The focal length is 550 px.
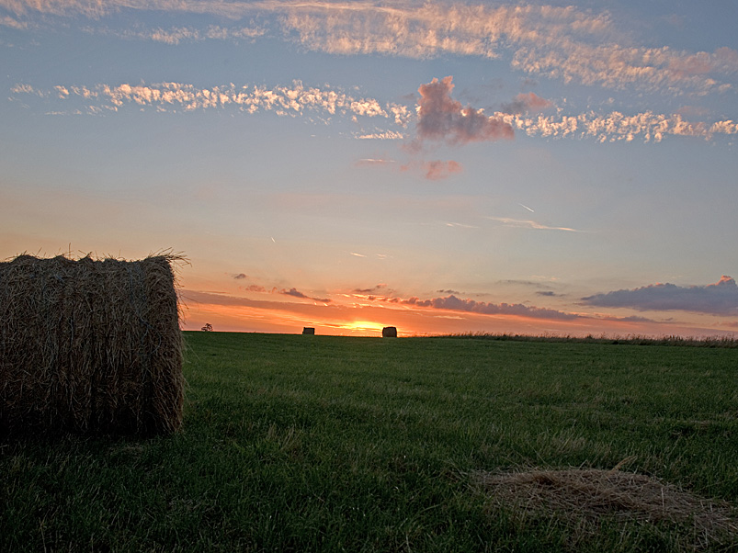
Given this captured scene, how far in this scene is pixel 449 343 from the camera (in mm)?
35087

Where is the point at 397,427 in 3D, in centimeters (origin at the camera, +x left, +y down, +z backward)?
(-40, 214, -771)

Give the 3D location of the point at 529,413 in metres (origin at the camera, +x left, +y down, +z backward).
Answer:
(-2.87, 2.45, -9.74)

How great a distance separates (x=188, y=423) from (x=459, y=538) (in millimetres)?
4744

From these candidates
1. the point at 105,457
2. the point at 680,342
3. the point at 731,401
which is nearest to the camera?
the point at 105,457

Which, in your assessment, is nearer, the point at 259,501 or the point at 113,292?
the point at 259,501

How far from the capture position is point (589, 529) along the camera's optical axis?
4626mm

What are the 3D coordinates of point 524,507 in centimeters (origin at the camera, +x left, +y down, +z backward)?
(-141, 209, -495)

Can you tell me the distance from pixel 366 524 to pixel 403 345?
26.5 metres

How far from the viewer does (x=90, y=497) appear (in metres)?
4.99

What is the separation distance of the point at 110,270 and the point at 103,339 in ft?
3.04

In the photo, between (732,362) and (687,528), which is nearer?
(687,528)

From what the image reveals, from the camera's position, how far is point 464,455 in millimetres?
6412

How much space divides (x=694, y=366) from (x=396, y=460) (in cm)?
1784

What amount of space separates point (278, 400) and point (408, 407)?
2.23m

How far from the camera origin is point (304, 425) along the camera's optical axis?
7668mm

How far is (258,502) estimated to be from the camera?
16.0ft

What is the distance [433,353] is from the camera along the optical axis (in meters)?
25.1

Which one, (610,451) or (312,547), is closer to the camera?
(312,547)

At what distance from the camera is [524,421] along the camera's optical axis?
8.93 metres

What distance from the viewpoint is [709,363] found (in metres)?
20.6

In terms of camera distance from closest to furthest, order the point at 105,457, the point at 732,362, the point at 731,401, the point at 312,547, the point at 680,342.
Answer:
the point at 312,547
the point at 105,457
the point at 731,401
the point at 732,362
the point at 680,342

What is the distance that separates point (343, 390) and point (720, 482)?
268 inches
